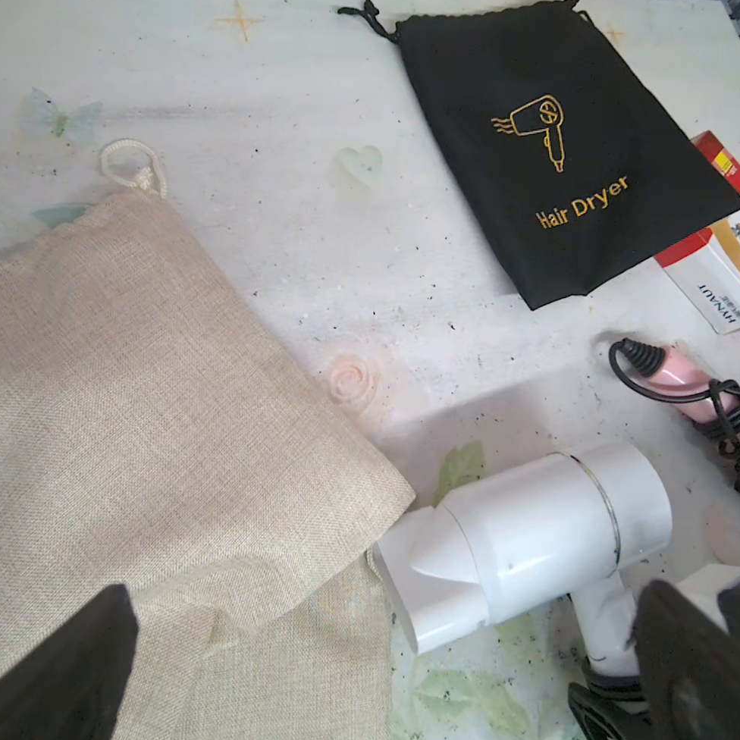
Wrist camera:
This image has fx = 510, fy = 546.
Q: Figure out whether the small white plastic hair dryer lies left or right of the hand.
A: right
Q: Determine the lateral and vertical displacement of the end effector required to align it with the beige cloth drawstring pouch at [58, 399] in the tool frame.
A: left: 17.9cm, then down: 6.8cm
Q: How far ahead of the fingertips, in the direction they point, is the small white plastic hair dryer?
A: 14.2cm
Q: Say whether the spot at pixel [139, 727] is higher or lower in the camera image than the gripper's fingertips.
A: lower
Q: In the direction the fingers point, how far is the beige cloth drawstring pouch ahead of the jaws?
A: 16.6cm
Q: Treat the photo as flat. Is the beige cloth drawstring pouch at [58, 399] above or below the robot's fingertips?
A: above
